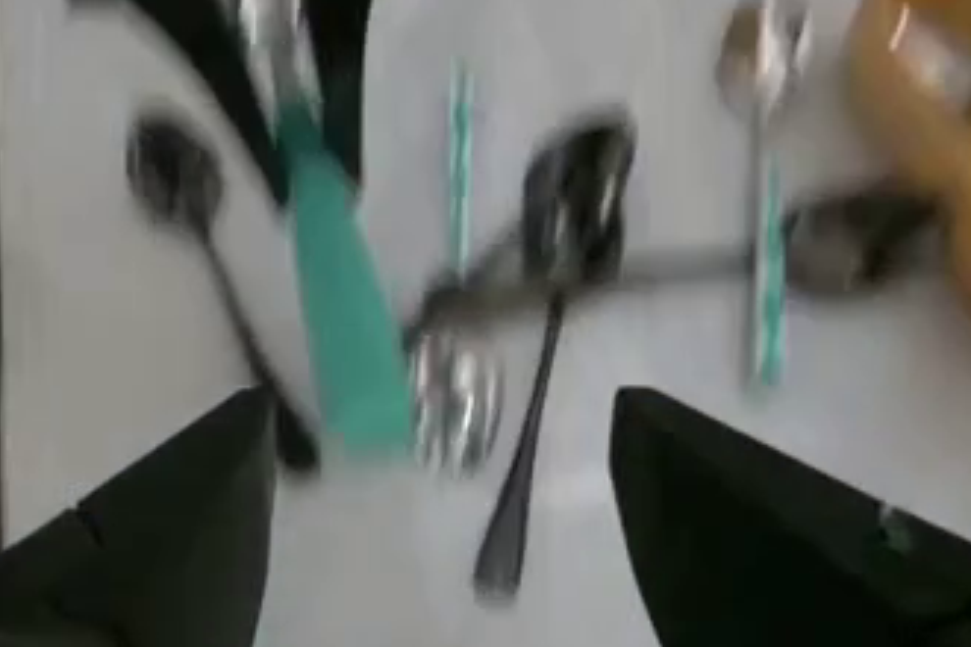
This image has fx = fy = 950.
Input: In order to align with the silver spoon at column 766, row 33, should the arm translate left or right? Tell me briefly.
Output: Looks like right.
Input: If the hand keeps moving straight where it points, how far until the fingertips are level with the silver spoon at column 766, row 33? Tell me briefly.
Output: Approx. 0.322 meters.
